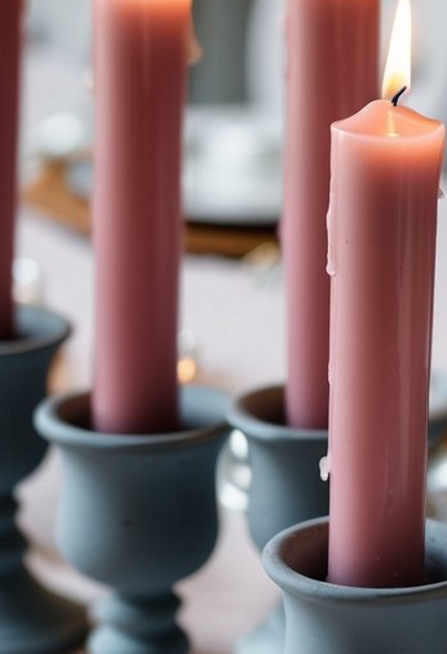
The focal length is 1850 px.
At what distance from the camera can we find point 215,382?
1296 millimetres

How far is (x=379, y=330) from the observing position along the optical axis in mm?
598

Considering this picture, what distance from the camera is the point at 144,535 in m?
0.78

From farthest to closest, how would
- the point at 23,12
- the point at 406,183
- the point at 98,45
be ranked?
the point at 23,12 > the point at 98,45 > the point at 406,183

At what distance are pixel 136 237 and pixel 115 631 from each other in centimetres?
18

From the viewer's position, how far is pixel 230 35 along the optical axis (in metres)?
5.02

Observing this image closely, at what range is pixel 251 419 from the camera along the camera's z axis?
2.50ft

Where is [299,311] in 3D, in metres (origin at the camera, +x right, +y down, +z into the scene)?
(0.03, -0.01, 0.78)

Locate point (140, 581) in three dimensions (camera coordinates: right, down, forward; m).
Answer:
(-0.04, 0.11, 0.79)

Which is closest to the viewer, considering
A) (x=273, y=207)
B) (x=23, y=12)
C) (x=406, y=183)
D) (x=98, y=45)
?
(x=406, y=183)

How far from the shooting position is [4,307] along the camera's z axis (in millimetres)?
923

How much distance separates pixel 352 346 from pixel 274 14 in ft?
6.50

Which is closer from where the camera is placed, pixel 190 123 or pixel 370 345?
pixel 370 345

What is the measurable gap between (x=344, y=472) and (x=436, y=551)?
5 cm

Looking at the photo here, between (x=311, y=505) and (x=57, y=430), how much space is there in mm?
113

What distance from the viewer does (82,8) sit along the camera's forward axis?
291cm

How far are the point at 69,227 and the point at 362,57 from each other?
905 millimetres

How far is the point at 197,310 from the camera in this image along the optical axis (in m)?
1.46

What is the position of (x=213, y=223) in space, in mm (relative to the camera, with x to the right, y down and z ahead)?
(-8, -90, 1636)

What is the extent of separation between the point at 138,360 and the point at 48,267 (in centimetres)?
77

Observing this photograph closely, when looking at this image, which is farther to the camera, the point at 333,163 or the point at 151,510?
the point at 151,510

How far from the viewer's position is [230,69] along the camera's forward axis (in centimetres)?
509

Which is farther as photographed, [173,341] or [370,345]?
[173,341]
